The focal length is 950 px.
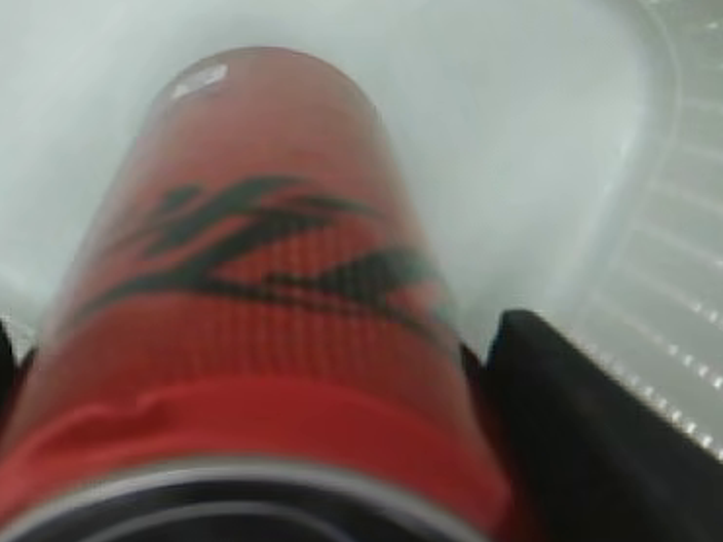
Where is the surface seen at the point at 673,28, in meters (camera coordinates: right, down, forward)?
(0.068, -0.053, 0.215)

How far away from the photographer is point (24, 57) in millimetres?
203

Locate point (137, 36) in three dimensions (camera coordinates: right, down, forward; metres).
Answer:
(-0.050, -0.052, 0.205)

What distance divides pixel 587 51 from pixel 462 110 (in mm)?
31

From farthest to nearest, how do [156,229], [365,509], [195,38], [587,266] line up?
[587,266]
[195,38]
[156,229]
[365,509]

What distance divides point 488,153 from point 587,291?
4.3 centimetres

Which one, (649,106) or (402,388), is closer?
(402,388)

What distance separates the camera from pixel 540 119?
0.741 feet

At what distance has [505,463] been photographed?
92mm

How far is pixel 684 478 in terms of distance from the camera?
8.7 cm

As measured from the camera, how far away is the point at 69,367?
0.080 m

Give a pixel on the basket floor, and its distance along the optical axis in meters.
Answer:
(28,53), 0.203 meters

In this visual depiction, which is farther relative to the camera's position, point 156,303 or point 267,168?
point 267,168

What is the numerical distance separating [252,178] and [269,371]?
3.9 centimetres

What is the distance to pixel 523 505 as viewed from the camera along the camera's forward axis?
3.42 inches

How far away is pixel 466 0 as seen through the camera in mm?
216

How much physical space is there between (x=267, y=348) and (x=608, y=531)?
3.5 centimetres

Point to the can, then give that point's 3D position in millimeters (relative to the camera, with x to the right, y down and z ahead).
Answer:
(271, 270), at (-8, 0, 88)

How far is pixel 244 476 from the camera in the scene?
6.6 cm
